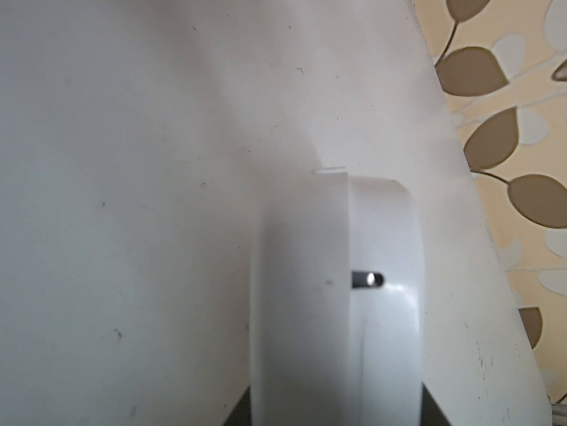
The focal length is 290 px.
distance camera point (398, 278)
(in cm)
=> I'd estimate 6.1 cm.
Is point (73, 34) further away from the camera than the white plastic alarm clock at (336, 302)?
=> yes
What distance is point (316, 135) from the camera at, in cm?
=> 21.1 cm or so.
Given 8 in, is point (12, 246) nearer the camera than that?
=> yes
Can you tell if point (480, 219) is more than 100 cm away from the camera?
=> no
